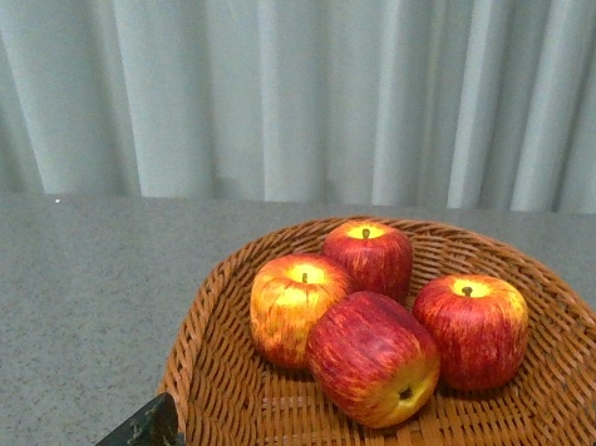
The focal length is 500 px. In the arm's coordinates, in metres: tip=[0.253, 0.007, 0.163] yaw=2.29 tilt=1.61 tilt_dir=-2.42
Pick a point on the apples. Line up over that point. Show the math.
Apples: pixel (372, 357)
Where the gripper would land: below the picture
Gap right in the picture ≈ 0.011 m
Gap up in the picture ≈ 0.130 m
Picture right, in the arm's axes = (cos(yaw), sin(yaw)) = (cos(2.29), sin(2.29)) = (-0.659, 0.752)
Picture up, in the arm's axes = (-sin(yaw), cos(yaw)) = (-0.752, -0.659)
Move = gap right · picture right + gap up · picture up = 0.011 · (-0.659, 0.752) + 0.130 · (-0.752, -0.659) = (-0.105, -0.077) m
Goal = tip + move = (0.253, 0.007) + (-0.105, -0.077) = (0.148, -0.070) m
Distance to move = √((-0.105)² + (-0.077)²) = 0.130 m
Lined up already (within 0.02 m)? 0.130 ≥ 0.02, so no
